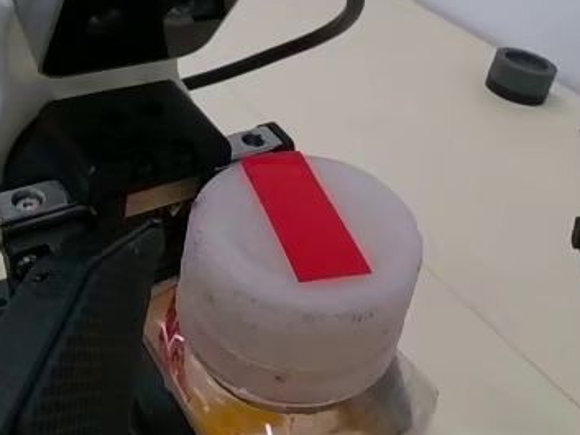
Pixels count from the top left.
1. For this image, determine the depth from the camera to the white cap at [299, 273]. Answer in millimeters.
102 millimeters
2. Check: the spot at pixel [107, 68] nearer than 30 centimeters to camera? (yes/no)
yes
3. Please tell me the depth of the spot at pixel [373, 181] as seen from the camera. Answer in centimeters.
12.0 centimeters
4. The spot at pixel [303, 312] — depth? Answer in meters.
0.099 meters
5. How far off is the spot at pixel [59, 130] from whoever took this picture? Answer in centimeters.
14.9 centimeters
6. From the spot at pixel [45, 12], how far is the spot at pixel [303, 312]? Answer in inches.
2.9 inches
